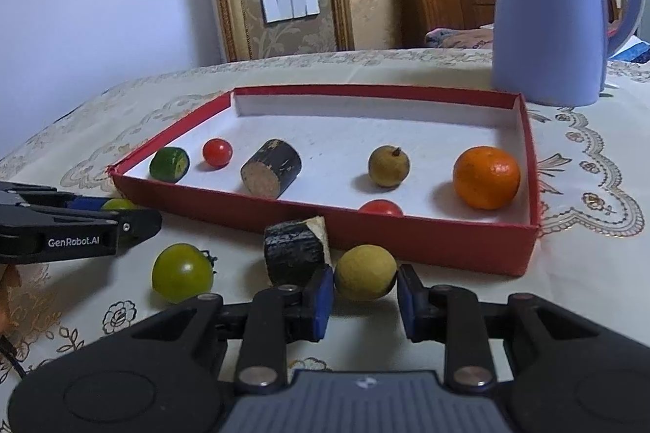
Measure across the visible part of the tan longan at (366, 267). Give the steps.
Actual size ≈ 2.4 cm
Opposite edges: (366, 244), (366, 301)
Size in the image = 301 − 244 = 57 px
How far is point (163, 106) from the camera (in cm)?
52.4
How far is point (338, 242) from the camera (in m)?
0.198
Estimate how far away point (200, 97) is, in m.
0.530
